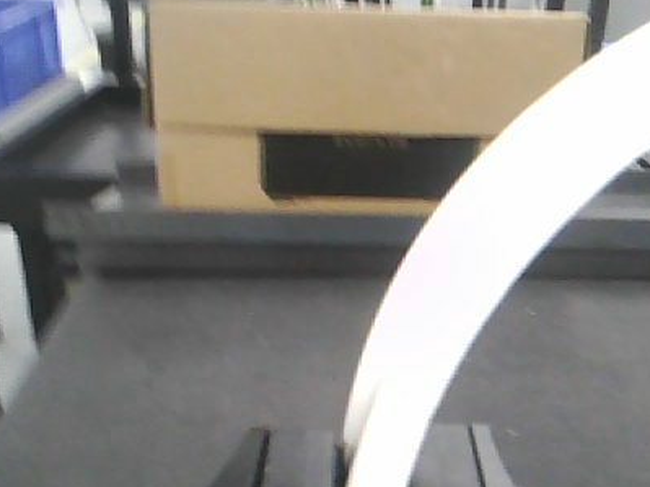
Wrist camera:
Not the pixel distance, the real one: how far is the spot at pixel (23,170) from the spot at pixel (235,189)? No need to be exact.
Roughly 55 cm
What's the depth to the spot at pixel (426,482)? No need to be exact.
Roughly 9 cm
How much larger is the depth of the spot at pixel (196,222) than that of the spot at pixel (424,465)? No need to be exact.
Roughly 80 cm
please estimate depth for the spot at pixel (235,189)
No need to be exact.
Roughly 91 cm
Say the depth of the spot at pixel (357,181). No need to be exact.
Roughly 91 cm
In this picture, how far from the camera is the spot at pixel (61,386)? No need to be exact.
Roughly 73 cm
